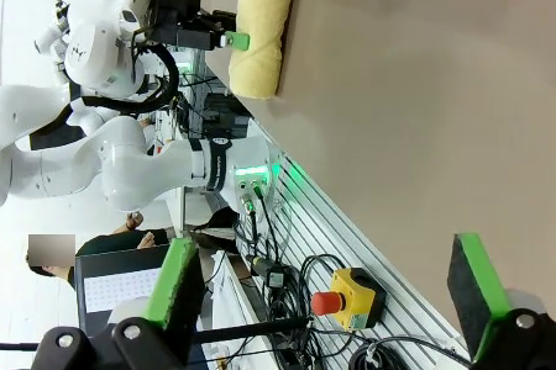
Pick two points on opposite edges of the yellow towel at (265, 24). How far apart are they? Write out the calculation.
Real size ≈ 7.0 cm
Opposite edges: (237, 19), (283, 27)
Apparent size = √((283 - 237)² + (27 - 19)²) = 47 px
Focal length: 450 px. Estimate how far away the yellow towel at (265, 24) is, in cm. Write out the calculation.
Depth = focal length · real size / apparent size = 450 · 7.0 / 47 = 67.0 cm
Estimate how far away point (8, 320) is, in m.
2.42
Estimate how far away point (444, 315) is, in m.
0.36
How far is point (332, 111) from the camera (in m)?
0.53
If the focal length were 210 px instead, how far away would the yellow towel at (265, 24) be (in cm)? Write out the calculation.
Depth = focal length · real size / apparent size = 210 · 7.0 / 47 = 31.3 cm
